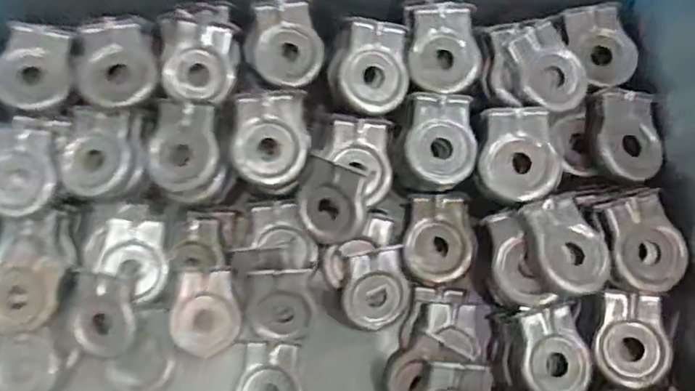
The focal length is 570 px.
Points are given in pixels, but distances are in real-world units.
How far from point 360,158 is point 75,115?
0.39 metres

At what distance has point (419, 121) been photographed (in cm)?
74.0

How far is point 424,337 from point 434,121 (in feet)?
0.93

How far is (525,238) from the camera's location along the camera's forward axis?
2.337ft

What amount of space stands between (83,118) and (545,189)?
0.61 m

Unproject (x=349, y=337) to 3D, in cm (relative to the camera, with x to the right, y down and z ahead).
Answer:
(0.3, 19.7, 78.7)

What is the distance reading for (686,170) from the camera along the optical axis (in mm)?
742

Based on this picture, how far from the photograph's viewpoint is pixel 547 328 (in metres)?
0.71

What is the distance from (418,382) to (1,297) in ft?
1.76

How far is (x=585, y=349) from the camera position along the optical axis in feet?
2.33

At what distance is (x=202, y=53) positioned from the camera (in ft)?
2.51

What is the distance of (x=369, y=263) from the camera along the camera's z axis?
0.77 m

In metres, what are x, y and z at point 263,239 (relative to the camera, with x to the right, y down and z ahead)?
(-0.115, 0.060, 0.778)

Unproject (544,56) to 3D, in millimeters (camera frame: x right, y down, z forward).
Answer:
(264, -186, 761)

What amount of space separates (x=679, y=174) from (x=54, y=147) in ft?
2.74

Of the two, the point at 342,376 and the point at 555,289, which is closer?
the point at 555,289

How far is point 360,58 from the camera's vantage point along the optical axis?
748mm

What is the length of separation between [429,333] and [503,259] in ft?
0.45

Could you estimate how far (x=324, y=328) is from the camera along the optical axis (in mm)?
788
